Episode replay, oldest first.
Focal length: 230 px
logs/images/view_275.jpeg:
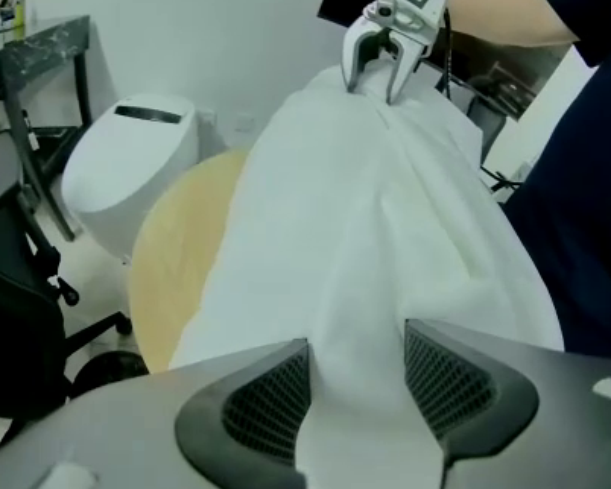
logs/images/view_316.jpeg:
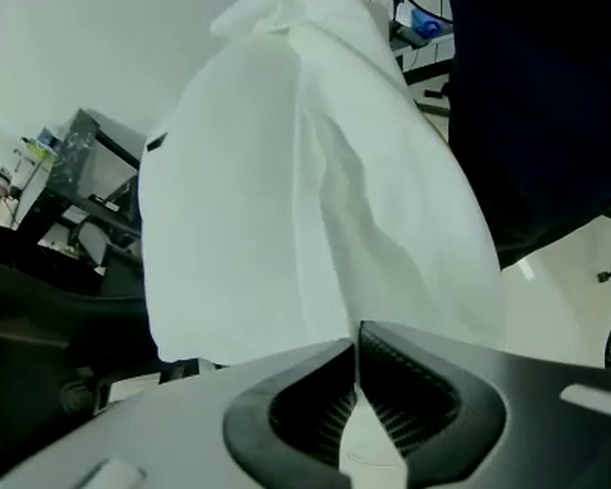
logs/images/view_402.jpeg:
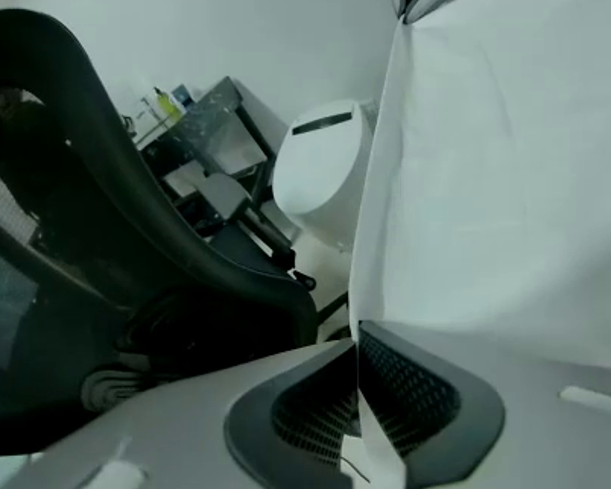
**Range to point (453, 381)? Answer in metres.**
Roughly 0.056 m.

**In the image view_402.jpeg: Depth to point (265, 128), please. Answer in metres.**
Roughly 1.206 m.

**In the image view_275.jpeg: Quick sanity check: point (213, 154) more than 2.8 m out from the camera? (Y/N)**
N.

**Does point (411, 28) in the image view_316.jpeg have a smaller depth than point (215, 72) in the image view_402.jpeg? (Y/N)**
Y.

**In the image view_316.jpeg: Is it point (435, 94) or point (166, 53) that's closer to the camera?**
Point (166, 53).

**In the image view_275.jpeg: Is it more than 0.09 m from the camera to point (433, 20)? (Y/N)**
Y.

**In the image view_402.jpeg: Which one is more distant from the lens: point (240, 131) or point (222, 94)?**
Point (240, 131).

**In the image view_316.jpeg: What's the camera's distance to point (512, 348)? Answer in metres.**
Roughly 0.726 m.

